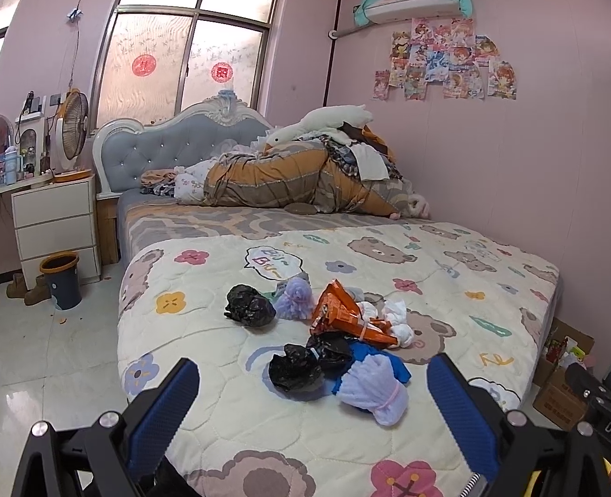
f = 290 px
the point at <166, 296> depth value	0.5 m
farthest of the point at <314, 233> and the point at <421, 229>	the point at <421, 229>
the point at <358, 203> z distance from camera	1.6 m
